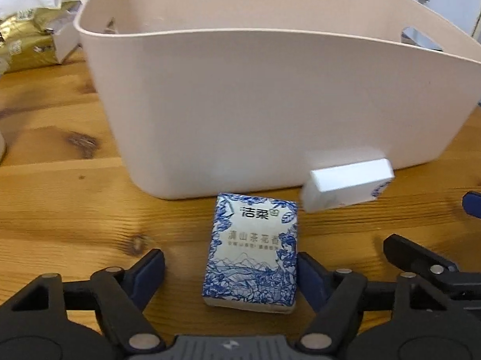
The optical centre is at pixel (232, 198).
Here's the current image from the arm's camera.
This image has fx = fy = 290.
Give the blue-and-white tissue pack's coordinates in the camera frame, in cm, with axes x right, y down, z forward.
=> [1.0, 3.1, 13.3]
